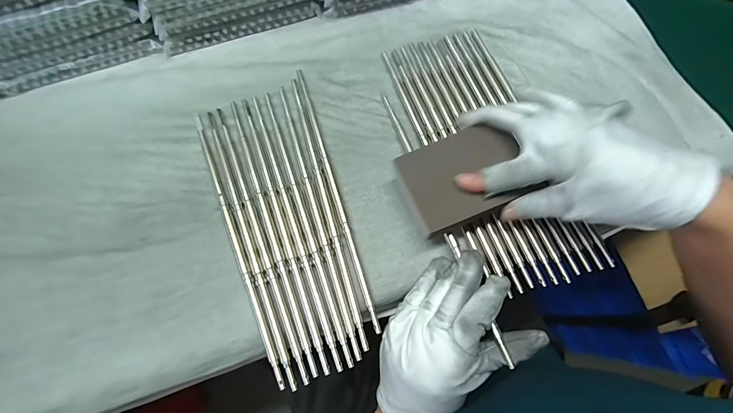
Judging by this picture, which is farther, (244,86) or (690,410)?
(244,86)

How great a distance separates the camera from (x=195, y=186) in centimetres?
31.3

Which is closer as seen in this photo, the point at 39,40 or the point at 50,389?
the point at 50,389

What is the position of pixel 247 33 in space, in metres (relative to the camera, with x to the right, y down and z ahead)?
(-0.131, -0.189, 0.370)

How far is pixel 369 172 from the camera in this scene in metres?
0.317

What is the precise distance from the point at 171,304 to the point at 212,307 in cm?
3.5

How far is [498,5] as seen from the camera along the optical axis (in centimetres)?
37.1

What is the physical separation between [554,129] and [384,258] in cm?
16.2

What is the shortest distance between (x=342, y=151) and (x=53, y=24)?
0.951 feet

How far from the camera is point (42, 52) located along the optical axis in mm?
331

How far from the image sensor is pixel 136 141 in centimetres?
33.2

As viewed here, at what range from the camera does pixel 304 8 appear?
1.211 feet

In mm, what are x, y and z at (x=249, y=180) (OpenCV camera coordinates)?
(-108, -24, 313)

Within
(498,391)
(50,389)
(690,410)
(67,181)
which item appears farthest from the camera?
(67,181)

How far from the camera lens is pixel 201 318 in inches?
10.92

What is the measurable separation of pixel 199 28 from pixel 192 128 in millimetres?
113

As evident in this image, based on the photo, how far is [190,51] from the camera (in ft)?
1.205

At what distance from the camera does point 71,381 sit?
258mm

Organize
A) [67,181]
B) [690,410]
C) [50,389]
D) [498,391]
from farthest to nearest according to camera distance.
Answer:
1. [67,181]
2. [50,389]
3. [498,391]
4. [690,410]

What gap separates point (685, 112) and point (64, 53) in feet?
1.989

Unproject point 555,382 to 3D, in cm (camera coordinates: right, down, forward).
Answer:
(12.0, 11.1, 21.4)

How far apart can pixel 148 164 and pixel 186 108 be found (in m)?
0.066

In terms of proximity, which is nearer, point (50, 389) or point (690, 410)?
point (690, 410)
